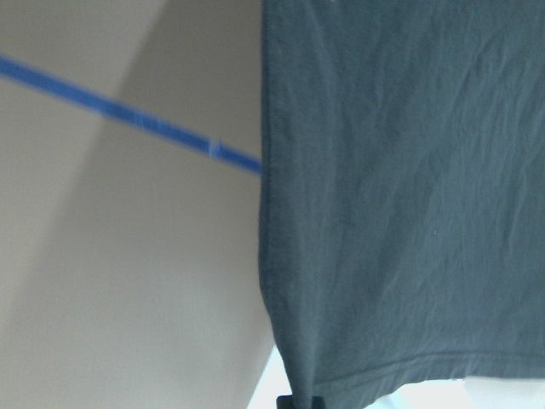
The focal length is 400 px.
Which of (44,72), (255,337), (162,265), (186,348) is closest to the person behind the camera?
(44,72)

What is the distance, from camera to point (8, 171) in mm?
220

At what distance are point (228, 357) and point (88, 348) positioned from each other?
0.10m

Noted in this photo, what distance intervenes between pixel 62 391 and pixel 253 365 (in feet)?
0.46

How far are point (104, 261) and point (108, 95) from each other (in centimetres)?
10.4

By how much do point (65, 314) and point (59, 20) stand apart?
0.577ft

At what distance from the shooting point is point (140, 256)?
0.869ft

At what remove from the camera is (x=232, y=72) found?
25.4 cm

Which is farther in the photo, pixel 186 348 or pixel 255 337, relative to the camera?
pixel 255 337

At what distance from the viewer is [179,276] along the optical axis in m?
0.28

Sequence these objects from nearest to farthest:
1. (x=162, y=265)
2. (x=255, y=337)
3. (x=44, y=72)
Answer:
(x=44, y=72) < (x=162, y=265) < (x=255, y=337)

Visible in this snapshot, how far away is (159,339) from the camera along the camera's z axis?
0.29 m

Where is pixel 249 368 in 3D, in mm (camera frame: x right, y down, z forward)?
(-20, 133, 327)

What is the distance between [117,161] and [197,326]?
13.5cm

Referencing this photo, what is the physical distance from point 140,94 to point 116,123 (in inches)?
0.91

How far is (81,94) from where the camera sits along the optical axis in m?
0.22

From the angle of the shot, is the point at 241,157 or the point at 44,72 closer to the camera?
the point at 44,72

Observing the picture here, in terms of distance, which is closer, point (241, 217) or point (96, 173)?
point (96, 173)

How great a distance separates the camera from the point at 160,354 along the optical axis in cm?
29.2

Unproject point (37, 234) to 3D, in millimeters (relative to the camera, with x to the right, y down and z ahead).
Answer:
(-140, 17, 235)

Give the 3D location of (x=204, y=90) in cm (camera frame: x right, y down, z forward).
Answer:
(-4.3, -7.3, 25.1)

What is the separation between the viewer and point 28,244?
0.769 ft

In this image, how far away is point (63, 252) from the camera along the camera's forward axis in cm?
24.4
